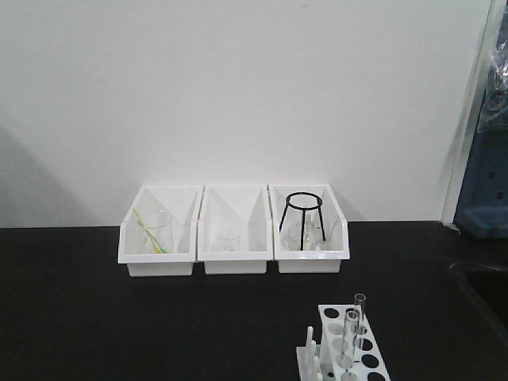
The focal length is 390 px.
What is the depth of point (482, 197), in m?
0.98
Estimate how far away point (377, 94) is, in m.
0.90
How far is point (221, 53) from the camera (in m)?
0.85
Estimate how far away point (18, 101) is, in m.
0.87
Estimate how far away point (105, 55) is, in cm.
85.0
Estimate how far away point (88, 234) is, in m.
1.00
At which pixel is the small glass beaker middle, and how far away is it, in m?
(227, 242), 0.919 m
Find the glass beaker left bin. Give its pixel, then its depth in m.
(152, 227), 0.984 m
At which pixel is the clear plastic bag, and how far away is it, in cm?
(489, 121), 83.5 cm
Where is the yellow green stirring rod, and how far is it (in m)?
(157, 248), 0.905 m
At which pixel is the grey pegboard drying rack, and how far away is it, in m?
(482, 206), 0.990 m
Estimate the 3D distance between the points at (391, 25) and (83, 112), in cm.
71.4
